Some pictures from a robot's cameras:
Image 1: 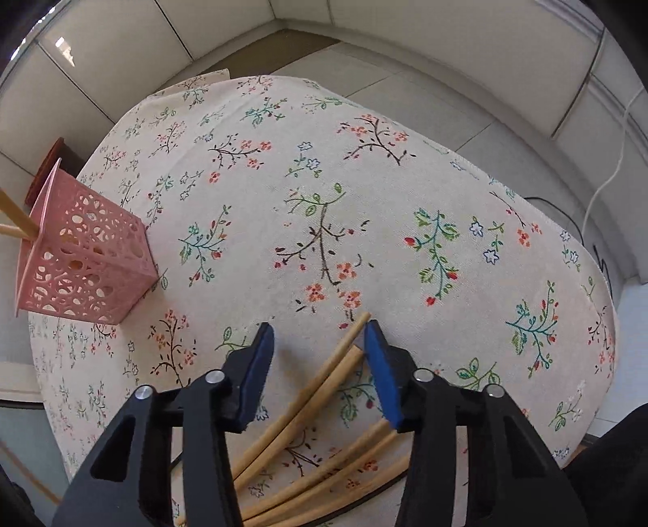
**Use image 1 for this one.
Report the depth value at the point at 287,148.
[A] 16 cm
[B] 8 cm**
A

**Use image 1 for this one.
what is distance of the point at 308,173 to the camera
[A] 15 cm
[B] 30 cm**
A

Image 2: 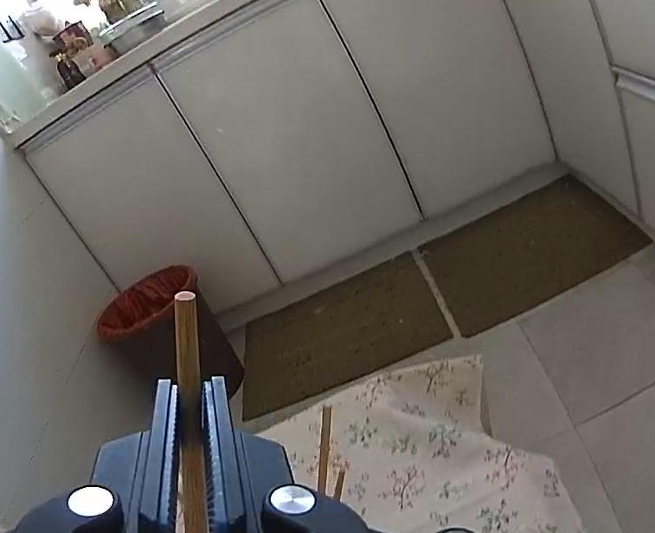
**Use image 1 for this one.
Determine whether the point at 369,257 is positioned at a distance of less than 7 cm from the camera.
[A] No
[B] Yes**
A

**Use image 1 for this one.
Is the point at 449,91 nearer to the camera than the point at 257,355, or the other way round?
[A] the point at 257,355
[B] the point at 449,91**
A

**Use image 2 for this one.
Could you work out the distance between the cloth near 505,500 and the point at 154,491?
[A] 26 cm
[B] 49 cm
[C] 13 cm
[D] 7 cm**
B

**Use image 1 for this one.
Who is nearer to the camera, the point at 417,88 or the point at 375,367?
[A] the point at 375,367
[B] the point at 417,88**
A

